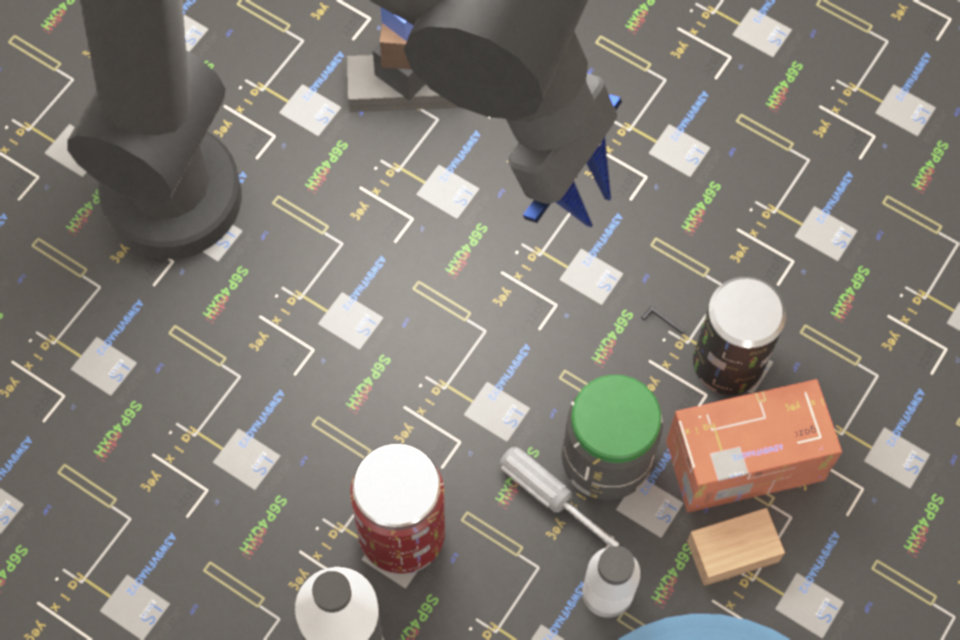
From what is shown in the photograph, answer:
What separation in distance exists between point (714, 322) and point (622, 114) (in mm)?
304

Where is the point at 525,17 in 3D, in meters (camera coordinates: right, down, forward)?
(0.029, -0.195, 1.117)

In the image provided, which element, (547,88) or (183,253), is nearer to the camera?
(547,88)

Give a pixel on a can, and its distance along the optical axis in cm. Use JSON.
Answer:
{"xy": [738, 335], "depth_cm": 146.9}

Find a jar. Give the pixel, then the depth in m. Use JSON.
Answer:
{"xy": [611, 437], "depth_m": 1.442}

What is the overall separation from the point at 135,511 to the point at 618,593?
434mm

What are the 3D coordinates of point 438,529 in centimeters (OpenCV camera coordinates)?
(-3.5, 17.5, 144.7)

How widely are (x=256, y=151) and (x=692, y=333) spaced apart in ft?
1.491

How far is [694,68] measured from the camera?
171.6 cm

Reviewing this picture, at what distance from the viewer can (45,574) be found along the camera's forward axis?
59.24 inches

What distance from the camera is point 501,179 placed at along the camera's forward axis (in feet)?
5.459

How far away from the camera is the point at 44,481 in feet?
5.047

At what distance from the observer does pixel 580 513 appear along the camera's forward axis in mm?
1515

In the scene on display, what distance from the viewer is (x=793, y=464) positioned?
1.474m

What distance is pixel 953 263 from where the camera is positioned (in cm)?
163.3

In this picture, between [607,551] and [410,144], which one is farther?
[410,144]

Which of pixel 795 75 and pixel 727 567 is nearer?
pixel 727 567

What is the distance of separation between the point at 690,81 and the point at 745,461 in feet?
1.409

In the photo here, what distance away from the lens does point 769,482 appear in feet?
4.947
